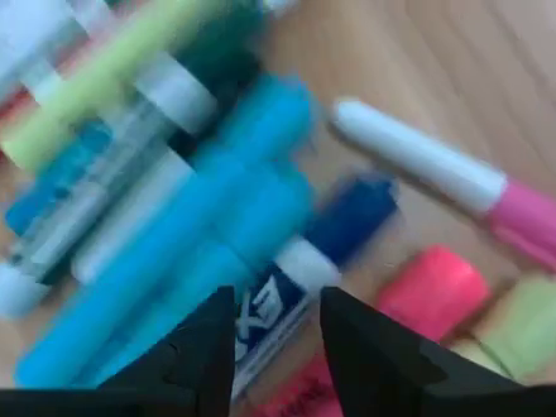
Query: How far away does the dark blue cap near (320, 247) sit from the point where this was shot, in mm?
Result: approximately 112 mm
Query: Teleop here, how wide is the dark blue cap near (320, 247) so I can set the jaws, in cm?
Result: approximately 1.5 cm
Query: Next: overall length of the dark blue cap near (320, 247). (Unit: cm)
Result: approximately 2.9 cm
